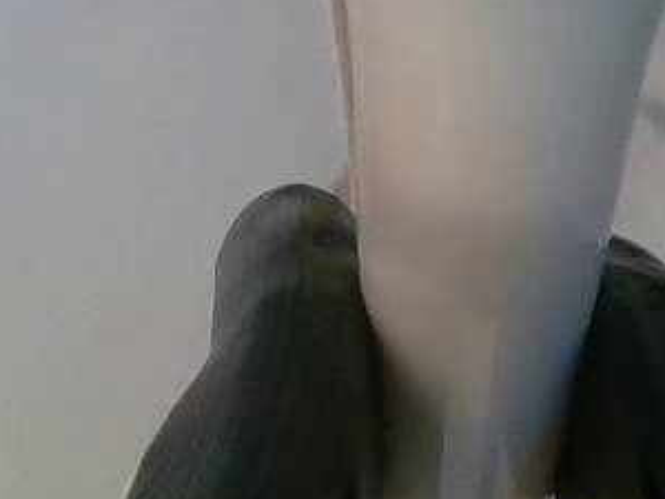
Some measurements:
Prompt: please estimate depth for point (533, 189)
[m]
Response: About 0.062 metres

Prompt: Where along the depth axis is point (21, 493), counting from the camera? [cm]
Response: About 68.4 centimetres

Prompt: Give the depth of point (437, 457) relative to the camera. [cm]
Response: About 8.1 centimetres

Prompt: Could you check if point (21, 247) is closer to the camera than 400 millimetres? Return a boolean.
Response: False

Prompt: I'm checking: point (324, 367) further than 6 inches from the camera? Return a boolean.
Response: False

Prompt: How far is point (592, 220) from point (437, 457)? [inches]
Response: About 1.1 inches

